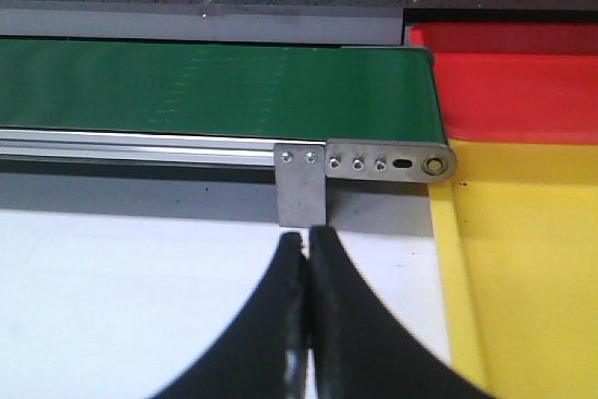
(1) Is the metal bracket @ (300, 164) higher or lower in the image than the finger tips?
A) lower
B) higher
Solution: B
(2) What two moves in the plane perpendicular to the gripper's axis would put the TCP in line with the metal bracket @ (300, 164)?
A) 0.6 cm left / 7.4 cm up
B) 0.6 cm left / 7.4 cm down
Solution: B
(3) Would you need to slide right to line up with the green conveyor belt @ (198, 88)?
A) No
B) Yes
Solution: A
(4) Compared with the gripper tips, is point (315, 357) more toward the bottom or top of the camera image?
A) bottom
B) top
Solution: A
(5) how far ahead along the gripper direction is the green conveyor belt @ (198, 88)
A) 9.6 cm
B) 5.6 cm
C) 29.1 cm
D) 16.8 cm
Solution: C
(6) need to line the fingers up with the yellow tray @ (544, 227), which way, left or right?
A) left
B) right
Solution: B
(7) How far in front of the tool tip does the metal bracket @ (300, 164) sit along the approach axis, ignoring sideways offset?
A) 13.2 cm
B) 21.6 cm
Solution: B
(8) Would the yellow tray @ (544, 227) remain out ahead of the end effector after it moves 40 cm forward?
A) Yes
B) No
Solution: B
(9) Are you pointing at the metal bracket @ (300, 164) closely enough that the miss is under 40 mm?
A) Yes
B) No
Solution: B
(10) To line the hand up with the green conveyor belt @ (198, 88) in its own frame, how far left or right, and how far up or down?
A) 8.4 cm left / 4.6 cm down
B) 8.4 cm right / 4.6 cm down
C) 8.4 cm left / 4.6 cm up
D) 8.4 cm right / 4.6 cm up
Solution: A
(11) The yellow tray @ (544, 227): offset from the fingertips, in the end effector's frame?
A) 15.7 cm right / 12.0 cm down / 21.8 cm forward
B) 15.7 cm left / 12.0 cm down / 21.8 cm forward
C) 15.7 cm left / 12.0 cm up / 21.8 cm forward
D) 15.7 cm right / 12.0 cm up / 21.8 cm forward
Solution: A
